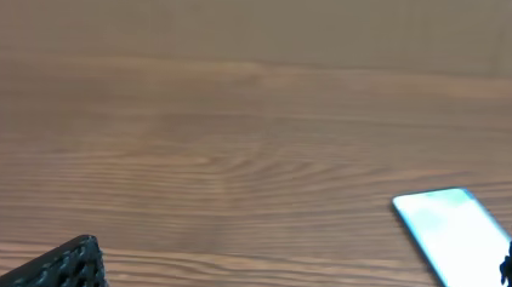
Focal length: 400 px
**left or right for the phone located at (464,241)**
Right

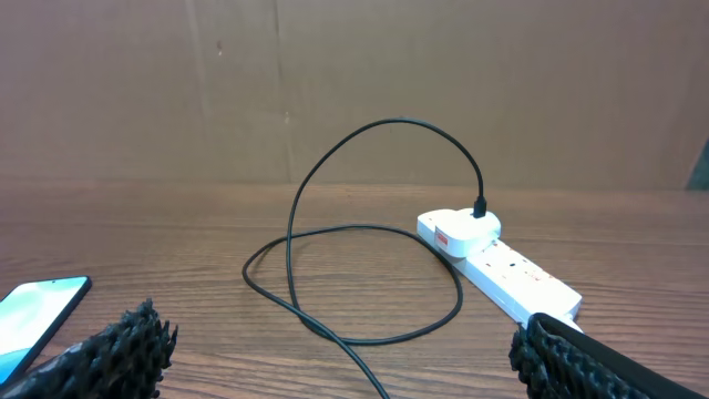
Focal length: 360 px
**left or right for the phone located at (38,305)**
Left

